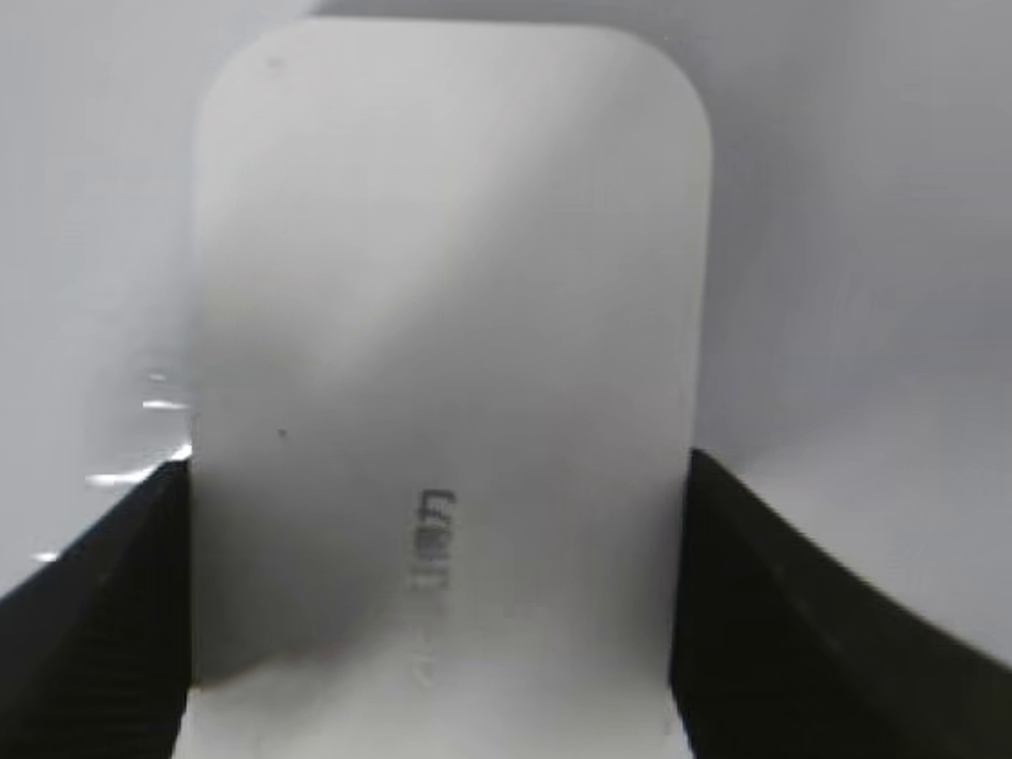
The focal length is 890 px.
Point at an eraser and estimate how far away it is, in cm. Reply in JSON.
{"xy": [451, 377], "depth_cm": 10.4}
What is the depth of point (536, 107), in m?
0.10
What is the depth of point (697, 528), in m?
0.10
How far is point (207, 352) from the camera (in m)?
0.10
